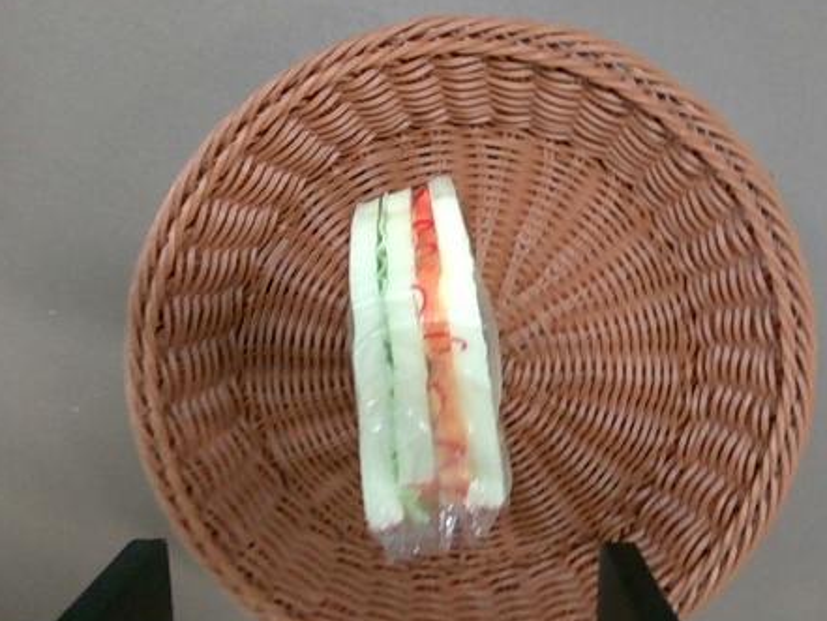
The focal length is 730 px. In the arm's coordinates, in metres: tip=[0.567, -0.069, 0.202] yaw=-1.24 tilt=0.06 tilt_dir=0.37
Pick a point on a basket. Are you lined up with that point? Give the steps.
Basket: pixel (664, 197)
Spot straight below the gripper: (406, 449)
Gap right in the image: about 0.112 m
Gap up in the image: about 0.087 m
Image right, in the arm's axes = (cos(yaw), sin(yaw)) = (cos(-1.24), sin(-1.24)) = (0.325, -0.946)
Image up, in the arm's axes = (-sin(yaw), cos(yaw)) = (0.946, 0.325)
Move = gap right * image right + gap up * image up = 0.112 * (0.325, -0.946) + 0.087 * (0.946, 0.325) = (0.119, -0.078) m
Goal = tip + move = (0.567, -0.069) + (0.119, -0.078) = (0.686, -0.147) m
Length of the move = sqrt(0.119^2 + (-0.078)^2) = 0.142 m
Lined up (within 0.02 m)? 0.142 >= 0.02, so no
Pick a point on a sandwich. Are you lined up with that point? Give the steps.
Sandwich: pixel (424, 368)
Spot straight below the gripper: (406, 449)
Gap right in the image: about 0.006 m
Gap up in the image: about 0.023 m
Image right, in the arm's axes = (cos(yaw), sin(yaw)) = (cos(-1.24), sin(-1.24)) = (0.325, -0.946)
Image up, in the arm's axes = (-sin(yaw), cos(yaw)) = (0.946, 0.325)
Move = gap right * image right + gap up * image up = 0.006 * (0.325, -0.946) + 0.023 * (0.946, 0.325) = (0.024, 0.002) m
Goal = tip + move = (0.567, -0.069) + (0.024, 0.002) = (0.591, -0.067) m
Length of the move = sqrt(0.024^2 + 0.002^2) = 0.024 m
Lined up (within 0.02 m)? 0.024 >= 0.02, so no
